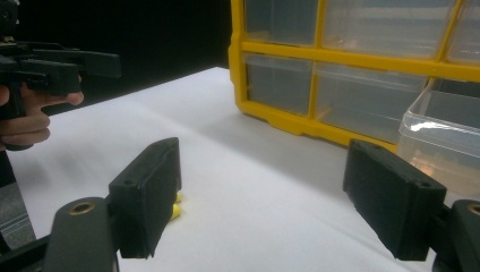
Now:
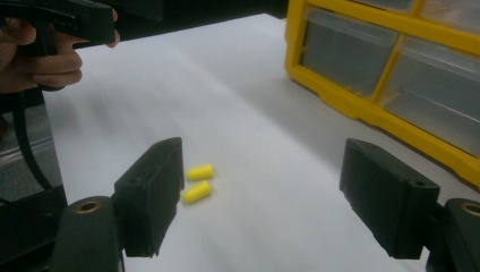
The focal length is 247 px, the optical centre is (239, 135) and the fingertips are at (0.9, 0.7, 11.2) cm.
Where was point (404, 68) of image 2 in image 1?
[328, 88]
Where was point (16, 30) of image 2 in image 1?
out of view
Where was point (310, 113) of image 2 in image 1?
[263, 137]
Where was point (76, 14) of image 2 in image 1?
[47, 72]
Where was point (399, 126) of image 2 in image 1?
[335, 133]
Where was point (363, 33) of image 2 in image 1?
[287, 65]
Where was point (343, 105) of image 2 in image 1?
[289, 126]
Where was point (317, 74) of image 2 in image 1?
[263, 105]
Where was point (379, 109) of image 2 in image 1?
[316, 122]
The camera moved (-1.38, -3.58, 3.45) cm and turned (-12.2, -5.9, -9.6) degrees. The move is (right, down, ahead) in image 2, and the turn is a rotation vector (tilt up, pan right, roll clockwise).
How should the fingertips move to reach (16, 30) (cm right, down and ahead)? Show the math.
Same point in image 1: out of view, so can't triangulate
Estimated depth ~ 18.9 cm
Right of the camera ~ -17.2 cm
Down from the camera ~ -8.2 cm
Offset = (right, down, depth) - fingertips = (-17.2, -8.2, 18.9) - (0.9, 0.7, 11.2) = (-18.1, -8.9, 7.7) cm
Would closing now pinch that exact spot? no
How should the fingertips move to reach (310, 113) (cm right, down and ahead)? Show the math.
Same point in image 1: (263, 137)
Lens distortion: small
Corrected for the turn = (263, 137) rotated by (12.2, 5.9, 9.6) degrees = (294, 90)
Shift in y = 90 - 113 = -23 px
Pixels from centre = 90 - 135 = -45 px
Depth = (focal length * move down - pixels from centre * move ahead) / shift = (247 * (-3.58) - (-45) * 3.45) / (-23) = (-884.26 - (-155.25)) / (-23) = -729.01 / (-23) = 31.7 cm
Right of the camera = (x - centre x) * depth / focal length = (310 - 239) * 31.7 / 247 = 9.1 cm
Down from the camera = (y - centre y) * depth / focal length = (113 - 135) * 31.7 / 247 = -2.8 cm
Offset = (right, down, depth) - fingertips = (9.1, -2.8, 31.7) - (0.9, 0.7, 11.2) = (8.2, -3.5, 20.5) cm
Would closing now pinch that exact spot? no
